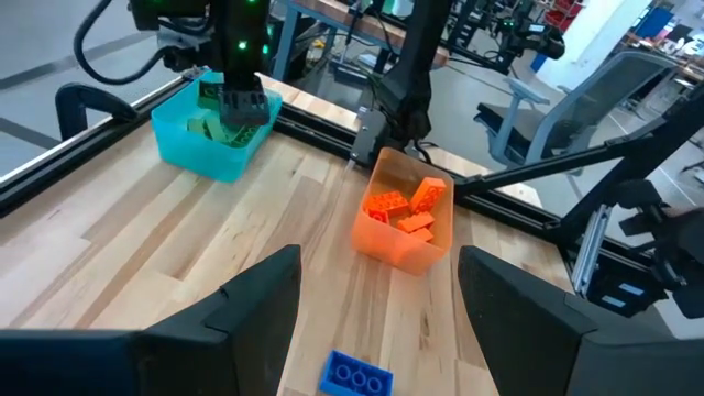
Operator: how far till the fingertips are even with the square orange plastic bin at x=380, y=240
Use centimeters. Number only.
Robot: 31.6
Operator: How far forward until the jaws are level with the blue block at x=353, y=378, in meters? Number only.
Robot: 0.161
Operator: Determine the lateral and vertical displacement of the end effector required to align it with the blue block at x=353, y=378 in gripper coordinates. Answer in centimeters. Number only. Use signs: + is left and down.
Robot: 1.1, 21.6
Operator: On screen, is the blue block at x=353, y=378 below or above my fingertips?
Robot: below
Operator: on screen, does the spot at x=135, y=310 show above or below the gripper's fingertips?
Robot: below
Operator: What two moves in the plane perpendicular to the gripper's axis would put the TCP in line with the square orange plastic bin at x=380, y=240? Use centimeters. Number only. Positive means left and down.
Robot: -2.1, 14.7
